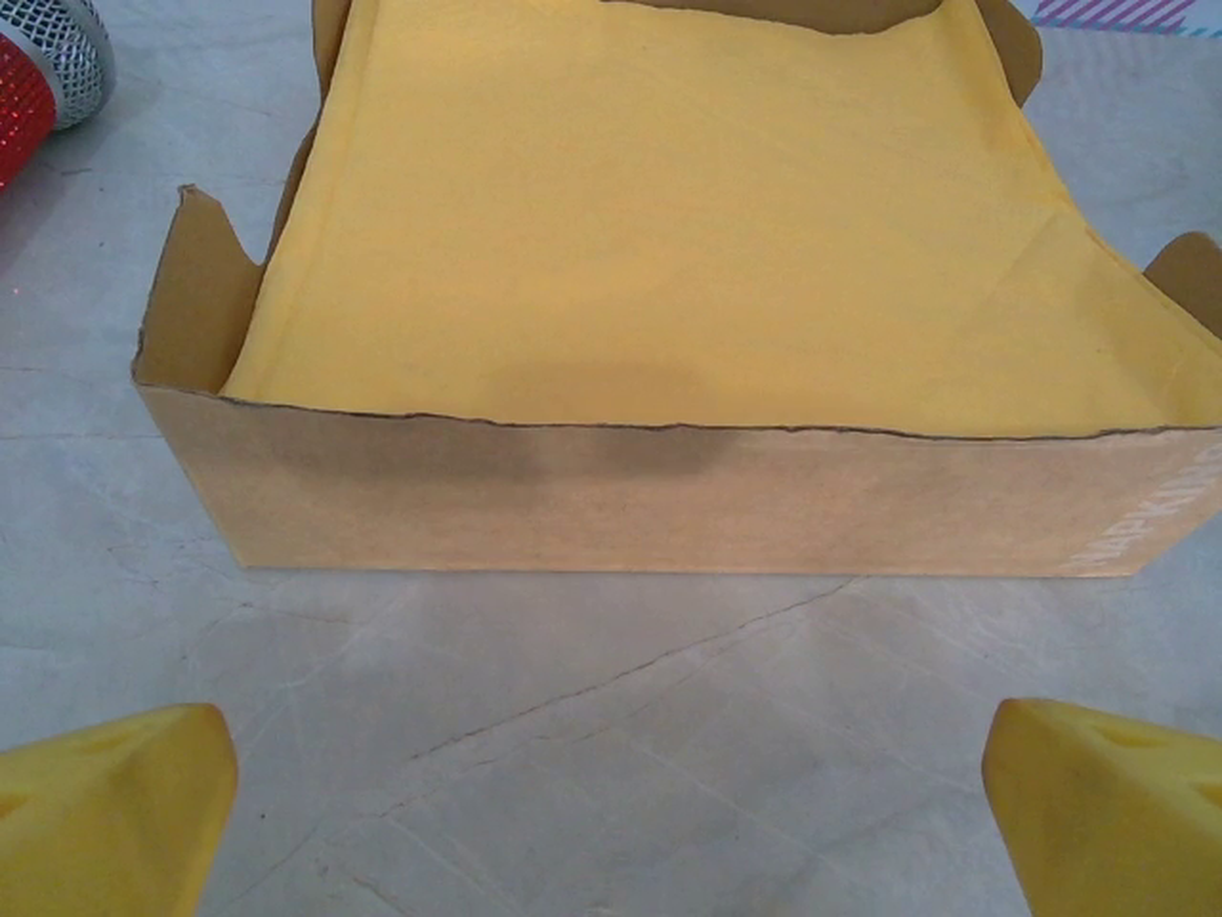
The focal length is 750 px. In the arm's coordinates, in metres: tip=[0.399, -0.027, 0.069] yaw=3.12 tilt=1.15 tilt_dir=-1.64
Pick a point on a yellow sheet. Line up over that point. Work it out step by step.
Yellow sheet: pixel (579, 211)
Going straight down, the gripper lands at: (574, 844)
Gap right in the image ~ -0.004 m
Gap up in the image ~ 0.141 m
Image right, in the arm's axes = (cos(yaw), sin(yaw)) = (cos(3.12), sin(3.12)) = (-1.000, 0.022)
Image up, in the arm's axes = (-sin(yaw), cos(yaw)) = (-0.022, -1.000)
Move = gap right * image right + gap up * image up = -0.004 * (-1.000, 0.022) + 0.141 * (-0.022, -1.000) = (0.001, -0.141) m
New position = tip + move = (0.399, -0.027) + (0.001, -0.141) = (0.400, -0.168) m
Length of the move = sqrt(0.001**2 + (-0.141)**2) = 0.141 m
Lined up to begin with (within 0.02 m)? 0.141 >= 0.02, so no
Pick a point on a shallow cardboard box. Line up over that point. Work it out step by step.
Shallow cardboard box: pixel (302, 488)
Going straight down, the gripper lands at: (574, 844)
Gap right in the image ~ -0.051 m
Gap up in the image ~ 0.047 m
Image right, in the arm's axes = (cos(yaw), sin(yaw)) = (cos(3.12), sin(3.12)) = (-1.000, 0.022)
Image up, in the arm's axes = (-sin(yaw), cos(yaw)) = (-0.022, -1.000)
Move = gap right * image right + gap up * image up = -0.051 * (-1.000, 0.022) + 0.047 * (-0.022, -1.000) = (0.050, -0.048) m
New position = tip + move = (0.399, -0.027) + (0.050, -0.048) = (0.449, -0.075) m
Length of the move = sqrt(0.050**2 + (-0.048)**2) = 0.069 m
Lined up to begin with (within 0.02 m)? 0.069 >= 0.02, so no
